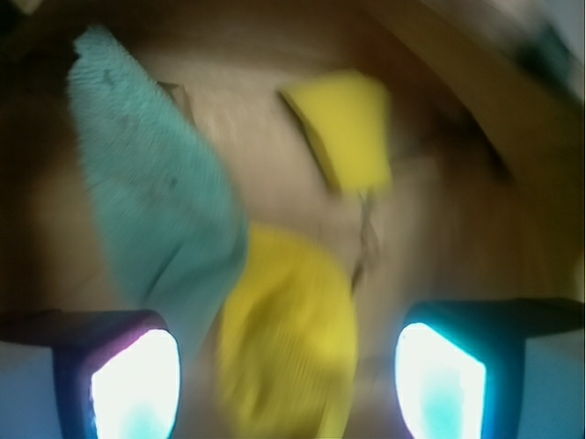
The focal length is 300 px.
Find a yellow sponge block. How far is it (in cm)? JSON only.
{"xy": [345, 129], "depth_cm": 12.9}
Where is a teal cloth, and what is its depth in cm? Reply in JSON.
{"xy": [156, 192], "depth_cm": 13.3}
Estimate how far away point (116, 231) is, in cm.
13.8
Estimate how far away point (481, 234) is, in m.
0.157
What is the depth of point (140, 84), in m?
0.111
